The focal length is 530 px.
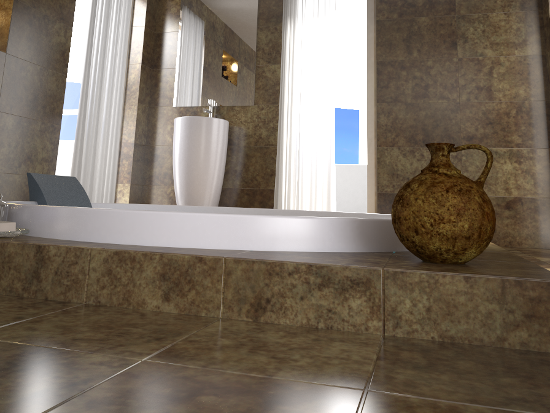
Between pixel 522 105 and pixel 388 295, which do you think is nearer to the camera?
pixel 388 295

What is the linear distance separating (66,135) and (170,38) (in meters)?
1.28

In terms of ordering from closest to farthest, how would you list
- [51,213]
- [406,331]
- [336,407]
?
[336,407] < [406,331] < [51,213]

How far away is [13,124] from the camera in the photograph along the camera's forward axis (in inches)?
126

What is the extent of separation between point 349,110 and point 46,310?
19802mm

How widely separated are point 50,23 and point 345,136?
57.2 feet

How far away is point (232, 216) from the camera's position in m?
1.37

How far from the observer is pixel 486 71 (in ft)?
13.2

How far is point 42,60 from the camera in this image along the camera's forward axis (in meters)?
3.39

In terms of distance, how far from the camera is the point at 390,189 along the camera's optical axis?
4.24 meters

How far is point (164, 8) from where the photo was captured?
4.78 metres

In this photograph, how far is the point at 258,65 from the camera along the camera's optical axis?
4530 millimetres

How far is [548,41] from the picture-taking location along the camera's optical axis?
383 centimetres

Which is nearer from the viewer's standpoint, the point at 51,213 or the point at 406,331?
the point at 406,331

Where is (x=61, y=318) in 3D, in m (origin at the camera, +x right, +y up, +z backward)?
(-0.42, -0.22, -1.12)

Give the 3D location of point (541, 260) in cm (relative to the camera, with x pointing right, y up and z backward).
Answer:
(142, -27, -298)

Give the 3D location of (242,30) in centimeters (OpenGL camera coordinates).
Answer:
(-29, 156, -456)

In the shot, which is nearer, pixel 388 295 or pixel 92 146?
pixel 388 295

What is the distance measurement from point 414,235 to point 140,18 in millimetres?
4129

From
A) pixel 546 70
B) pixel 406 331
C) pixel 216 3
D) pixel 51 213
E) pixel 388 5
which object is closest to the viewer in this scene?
pixel 406 331

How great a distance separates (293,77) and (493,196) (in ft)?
5.94

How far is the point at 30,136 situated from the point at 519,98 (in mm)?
3505

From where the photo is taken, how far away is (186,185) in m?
4.25
